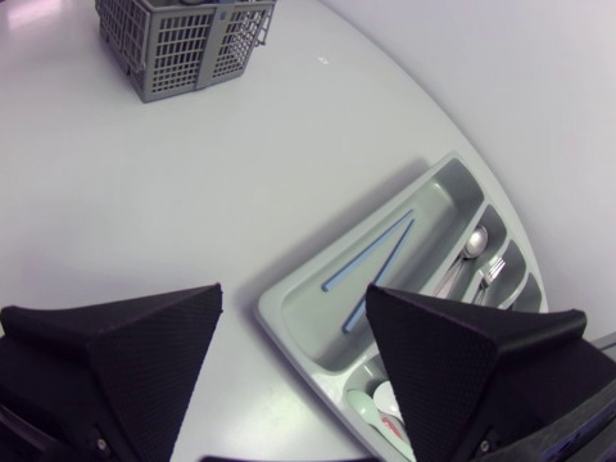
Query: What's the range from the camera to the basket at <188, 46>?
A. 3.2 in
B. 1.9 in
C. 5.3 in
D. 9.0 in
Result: D
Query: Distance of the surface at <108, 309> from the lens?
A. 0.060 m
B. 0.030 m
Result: A
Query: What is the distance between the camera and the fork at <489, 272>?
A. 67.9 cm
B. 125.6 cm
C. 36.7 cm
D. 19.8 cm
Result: C
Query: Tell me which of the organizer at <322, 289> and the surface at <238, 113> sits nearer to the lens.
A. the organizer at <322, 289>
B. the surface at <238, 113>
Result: A
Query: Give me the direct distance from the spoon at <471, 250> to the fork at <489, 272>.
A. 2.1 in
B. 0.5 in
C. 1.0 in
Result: A
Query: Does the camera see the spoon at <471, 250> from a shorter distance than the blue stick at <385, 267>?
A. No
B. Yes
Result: A
